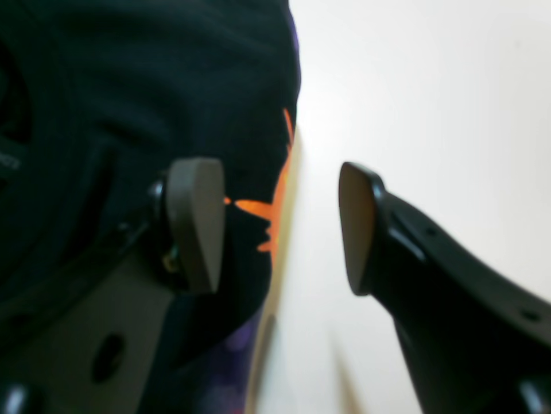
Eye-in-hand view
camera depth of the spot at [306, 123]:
0.22m
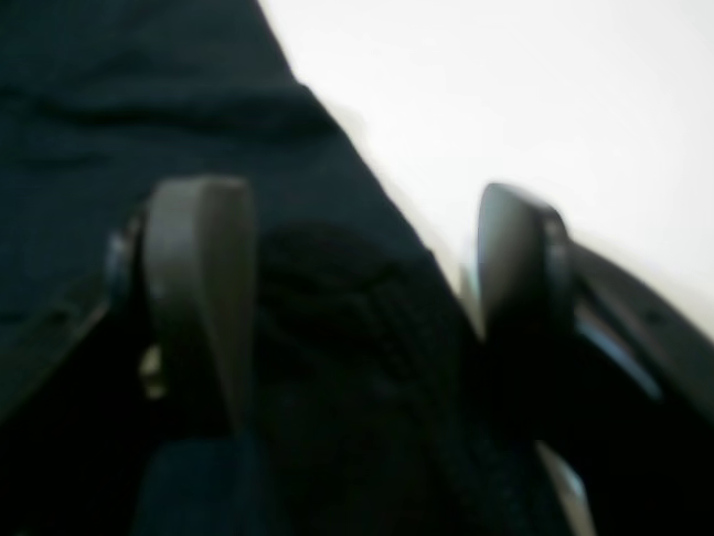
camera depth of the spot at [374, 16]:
0.13m
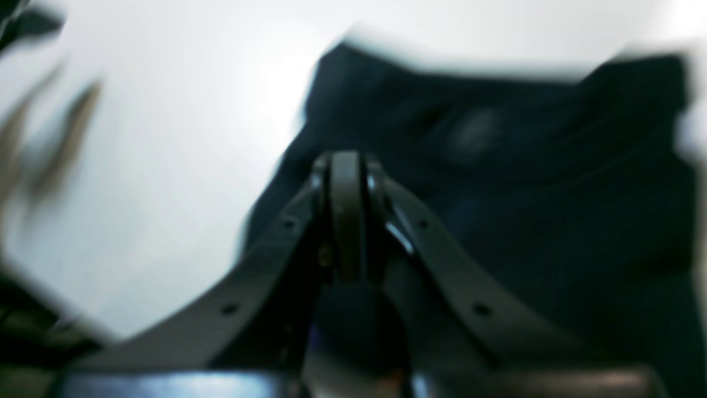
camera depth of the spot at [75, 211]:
0.26m
